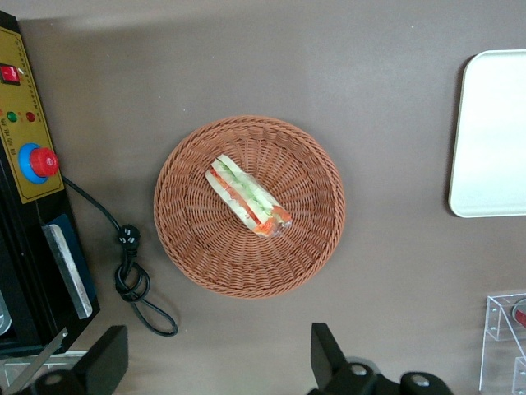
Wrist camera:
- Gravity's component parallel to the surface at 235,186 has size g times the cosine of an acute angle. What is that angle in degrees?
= 39
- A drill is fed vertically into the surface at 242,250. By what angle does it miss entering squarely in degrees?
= 5
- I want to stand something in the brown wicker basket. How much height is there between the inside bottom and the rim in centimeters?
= 4.2
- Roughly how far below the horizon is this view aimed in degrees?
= 77
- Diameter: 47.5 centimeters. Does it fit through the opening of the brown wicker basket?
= No
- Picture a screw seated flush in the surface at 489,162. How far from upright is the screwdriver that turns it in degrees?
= 0
